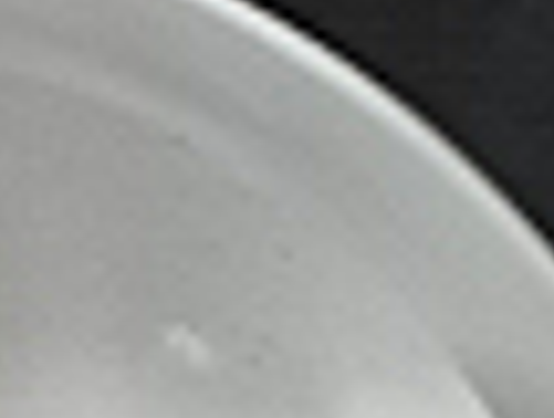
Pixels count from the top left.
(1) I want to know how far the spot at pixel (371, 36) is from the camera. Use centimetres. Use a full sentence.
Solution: From the viewpoint of this photo, the spot at pixel (371, 36) is 51.9 centimetres away.
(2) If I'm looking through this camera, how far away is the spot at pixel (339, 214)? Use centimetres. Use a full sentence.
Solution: The spot at pixel (339, 214) sits 13.1 centimetres from the camera.
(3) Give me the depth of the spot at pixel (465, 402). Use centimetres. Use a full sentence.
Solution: From the lens, the spot at pixel (465, 402) is about 13.5 centimetres away.
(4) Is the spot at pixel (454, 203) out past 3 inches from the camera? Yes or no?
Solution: yes
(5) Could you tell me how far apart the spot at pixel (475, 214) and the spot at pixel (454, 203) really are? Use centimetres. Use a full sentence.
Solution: The real-world distance between the spot at pixel (475, 214) and the spot at pixel (454, 203) is approximately 0.3 centimetres.
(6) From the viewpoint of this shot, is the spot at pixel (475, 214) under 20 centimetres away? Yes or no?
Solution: yes
